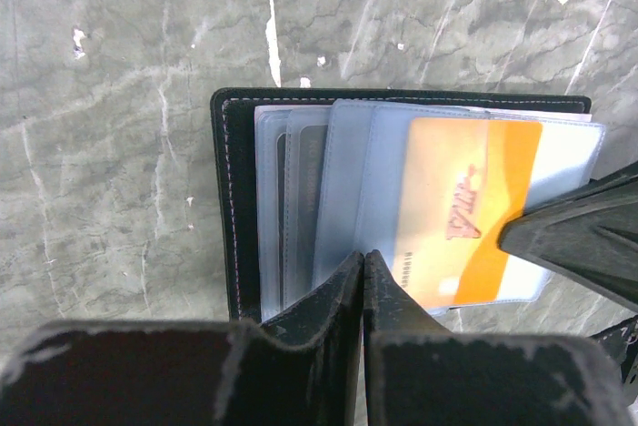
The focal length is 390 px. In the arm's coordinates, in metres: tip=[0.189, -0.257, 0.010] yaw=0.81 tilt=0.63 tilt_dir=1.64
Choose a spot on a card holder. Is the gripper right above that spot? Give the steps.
Card holder: at (235, 102)
Spot straight below the gripper: (349, 241)
Error right in the picture ~ -0.037 m
Error up in the picture ~ 0.058 m
Picture right, in the arm's axes = (cos(yaw), sin(yaw)) = (cos(0.81), sin(0.81)) = (0.689, 0.724)
Picture up, in the arm's axes = (-sin(yaw), cos(yaw)) = (-0.724, 0.689)
Move = error right * picture right + error up * picture up = -0.037 * (0.689, 0.724) + 0.058 * (-0.724, 0.689) = (-0.067, 0.013) m
New position = tip + move = (0.189, -0.257) + (-0.067, 0.013) = (0.122, -0.244) m
Length of the move = sqrt((-0.067)**2 + 0.013**2) = 0.068 m
Lined up (within 0.02 m)? 0.068 >= 0.02, so no
